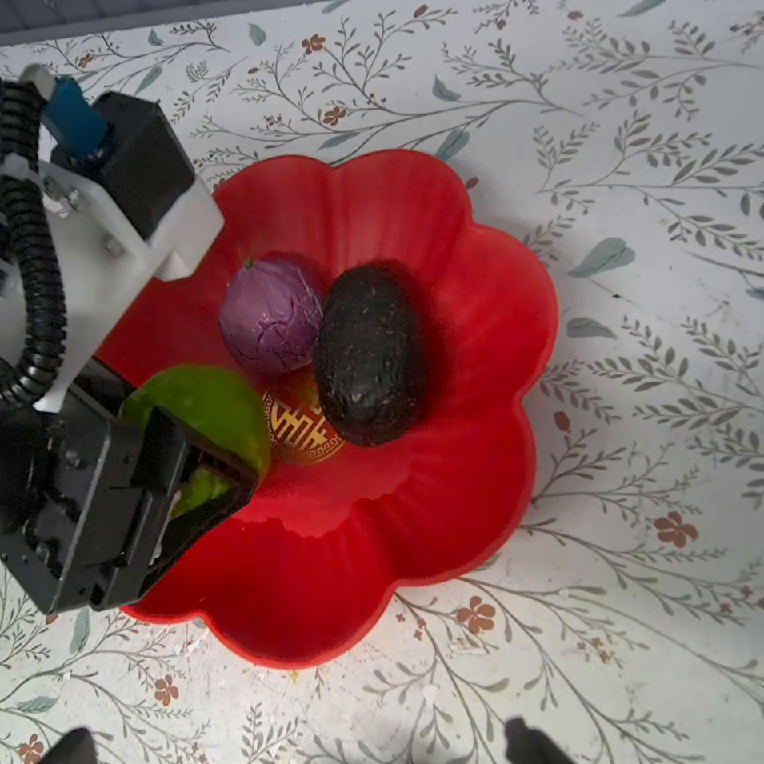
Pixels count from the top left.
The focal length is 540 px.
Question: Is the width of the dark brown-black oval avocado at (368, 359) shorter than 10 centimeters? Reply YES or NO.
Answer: YES.

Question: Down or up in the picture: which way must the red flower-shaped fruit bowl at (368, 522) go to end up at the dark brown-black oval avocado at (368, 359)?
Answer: up

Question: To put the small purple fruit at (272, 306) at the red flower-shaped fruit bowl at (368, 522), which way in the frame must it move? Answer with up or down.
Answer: down

